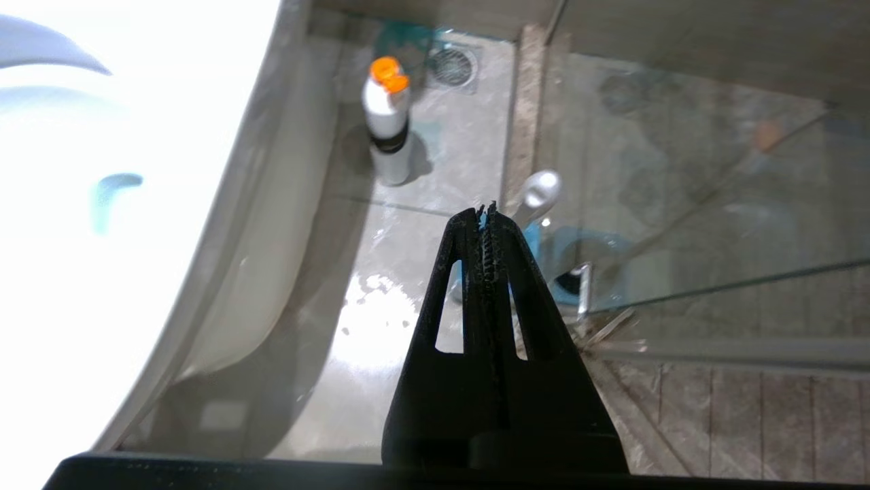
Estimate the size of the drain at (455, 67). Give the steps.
Physical size ≈ 8.1 cm
Endpoints: (431, 67), (474, 67)
Size in pixels = 474 - 431 = 43 px
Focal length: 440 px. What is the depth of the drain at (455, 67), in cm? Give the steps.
Depth = focal length · physical size / size in pixels = 440 · 8.1 / 43 = 82.9 cm
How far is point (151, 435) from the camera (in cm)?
65.0
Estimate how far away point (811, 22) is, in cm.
64.4
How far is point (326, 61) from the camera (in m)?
0.800
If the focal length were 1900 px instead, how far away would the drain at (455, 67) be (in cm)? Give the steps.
Depth = focal length · physical size / size in pixels = 1900 · 8.1 / 43 = 357.9 cm
